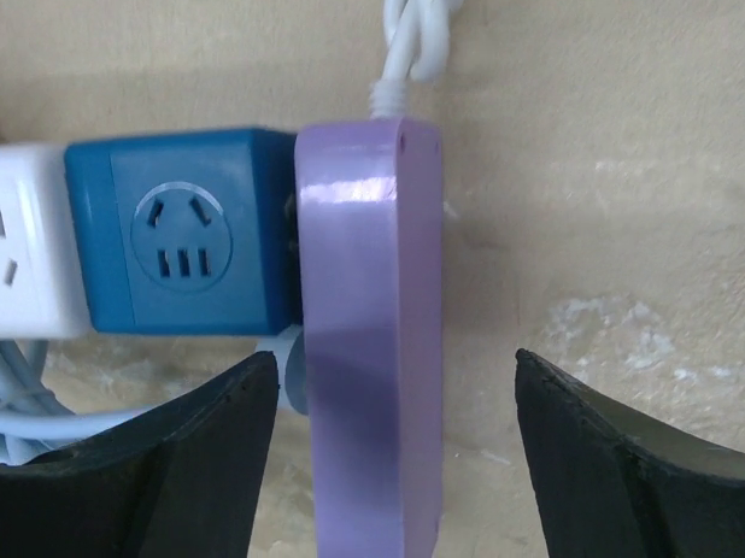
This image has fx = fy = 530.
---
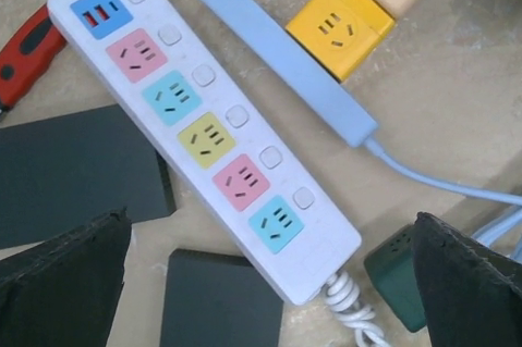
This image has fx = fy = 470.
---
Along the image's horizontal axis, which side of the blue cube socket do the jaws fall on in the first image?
right
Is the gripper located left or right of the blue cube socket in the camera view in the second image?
right
